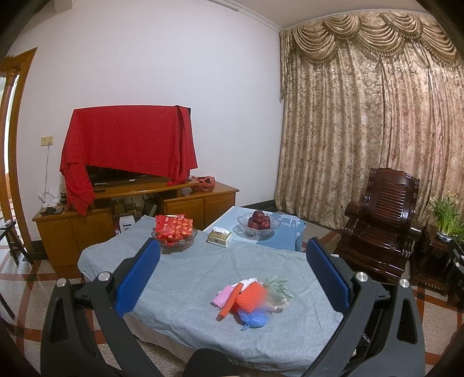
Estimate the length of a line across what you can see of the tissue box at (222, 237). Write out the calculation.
Real span ≈ 13.0 cm
Endpoints: (209, 233), (231, 240)
Span in the image = √((231 − 209)² + (240 − 233)²) = 23 px
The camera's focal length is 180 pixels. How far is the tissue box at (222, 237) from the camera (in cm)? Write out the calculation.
Distance from the camera = focal length × real span / span in the image = 180 × 13.0 / 23 = 101.7 cm
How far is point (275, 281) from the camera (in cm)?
59.1
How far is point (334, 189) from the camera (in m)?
2.309
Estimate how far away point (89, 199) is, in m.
1.055
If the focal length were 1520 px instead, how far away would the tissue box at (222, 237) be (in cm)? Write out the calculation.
Distance from the camera = focal length × real span / span in the image = 1520 × 13.0 / 23 = 859.1 cm
